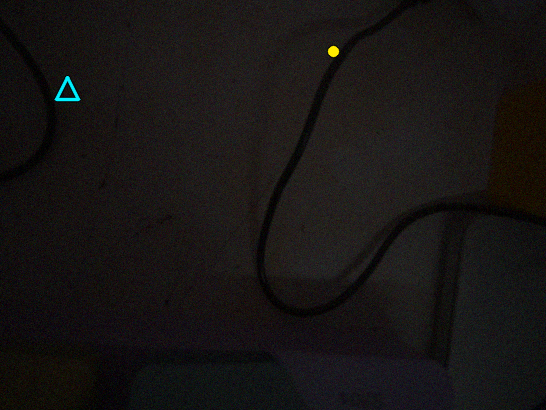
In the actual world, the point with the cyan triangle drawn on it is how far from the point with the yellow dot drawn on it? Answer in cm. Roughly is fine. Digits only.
10
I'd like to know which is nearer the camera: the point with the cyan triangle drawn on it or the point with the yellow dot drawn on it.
point with the cyan triangle drawn on it
